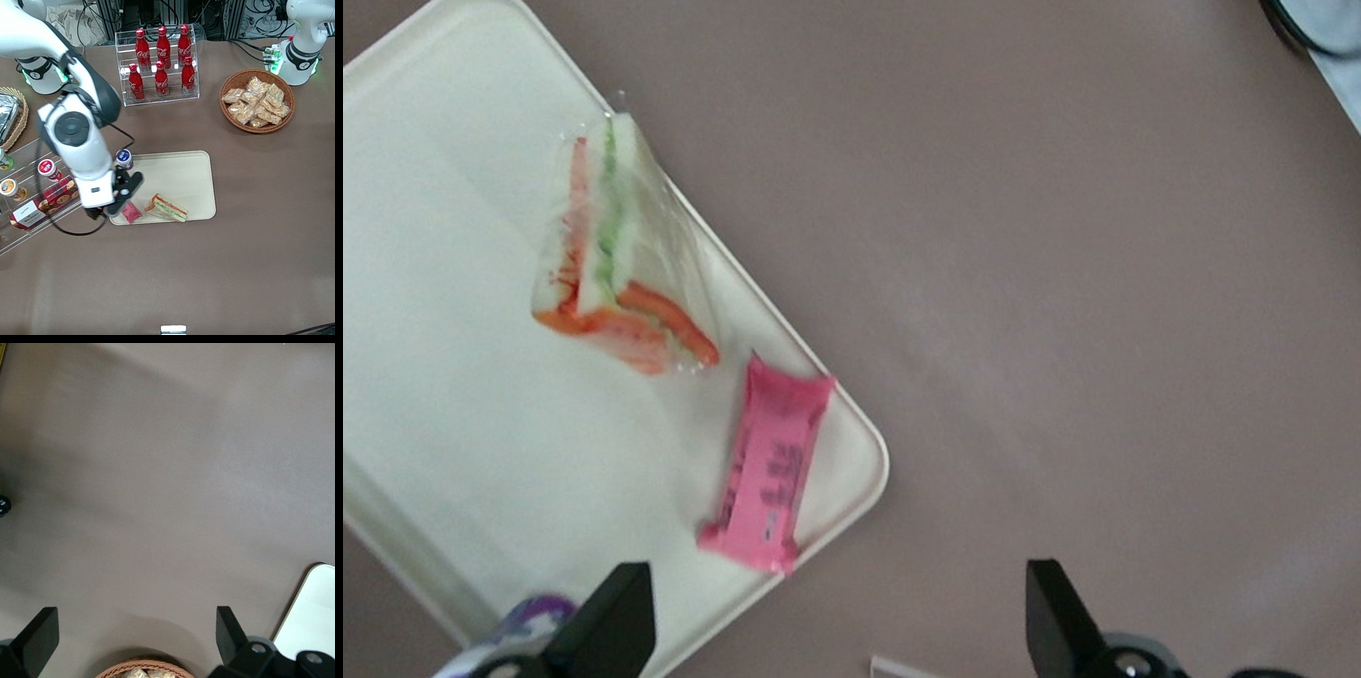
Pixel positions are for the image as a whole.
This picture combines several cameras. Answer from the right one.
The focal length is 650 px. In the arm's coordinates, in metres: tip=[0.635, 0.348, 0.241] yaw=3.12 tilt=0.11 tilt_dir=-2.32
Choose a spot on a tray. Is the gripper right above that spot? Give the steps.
Tray: at (444, 278)
Spot straight below the gripper: (843, 415)
Offset right in the image ≈ -0.234 m
Offset up in the image ≈ 0.089 m
Image right, in the arm's axes = (cos(yaw), sin(yaw)) = (cos(3.12), sin(3.12)) = (-1.000, 0.022)
Image up, in the arm's axes = (-sin(yaw), cos(yaw)) = (-0.022, -1.000)
Move = offset right * image right + offset up * image up = -0.234 * (-1.000, 0.022) + 0.089 * (-0.022, -1.000) = (0.232, -0.094) m
Goal = tip + move = (0.635, 0.348) + (0.232, -0.094) = (0.867, 0.254) m
Distance to move = sqrt(0.232^2 + (-0.094)^2) = 0.250 m
Lined up (within 0.02 m)? 0.250 >= 0.02, so no
